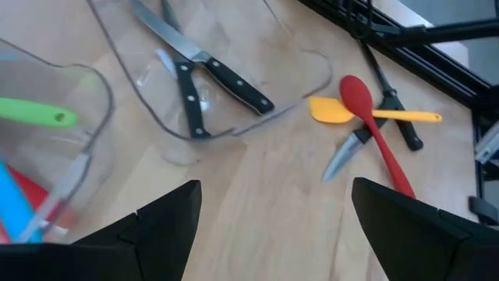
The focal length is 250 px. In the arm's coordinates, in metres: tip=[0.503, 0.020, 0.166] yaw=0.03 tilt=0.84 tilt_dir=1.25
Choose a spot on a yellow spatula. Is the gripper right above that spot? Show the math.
Yellow spatula: pixel (335, 111)
Spot straight below the gripper: (203, 227)
Offset right in the image: about 0.169 m
Offset up in the image: about 0.158 m
Image right, in the arm's axes = (cos(yaw), sin(yaw)) = (cos(0.03), sin(0.03)) = (1.000, 0.030)
Image up, in the arm's axes = (-sin(yaw), cos(yaw)) = (-0.030, 1.000)
Move = offset right * image right + offset up * image up = 0.169 * (1.000, 0.030) + 0.158 * (-0.030, 1.000) = (0.164, 0.163) m
New position = tip + move = (0.503, 0.020) + (0.164, 0.163) = (0.667, 0.183) m
Distance to move = sqrt(0.164^2 + 0.163^2) = 0.231 m
Lined up (within 0.02 m)? 0.231 >= 0.02, so no
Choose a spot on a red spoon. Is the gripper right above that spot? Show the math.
Red spoon: pixel (358, 97)
Spot straight below the gripper: (203, 227)
Offset right in the image: about 0.194 m
Offset up in the image: about 0.173 m
Image right, in the arm's axes = (cos(yaw), sin(yaw)) = (cos(0.03), sin(0.03)) = (1.000, 0.030)
Image up, in the arm's axes = (-sin(yaw), cos(yaw)) = (-0.030, 1.000)
Move = offset right * image right + offset up * image up = 0.194 * (1.000, 0.030) + 0.173 * (-0.030, 1.000) = (0.189, 0.179) m
New position = tip + move = (0.503, 0.020) + (0.189, 0.179) = (0.692, 0.199) m
Distance to move = sqrt(0.189^2 + 0.179^2) = 0.260 m
Lined up (within 0.02 m)? 0.260 >= 0.02, so no
